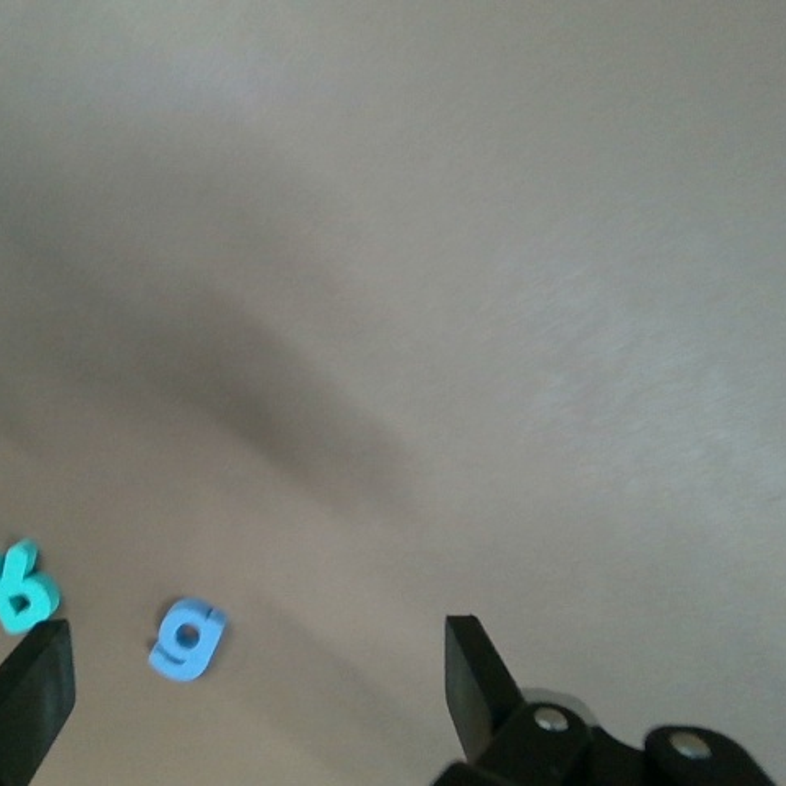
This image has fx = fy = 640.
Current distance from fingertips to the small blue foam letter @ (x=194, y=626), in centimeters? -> 10.5
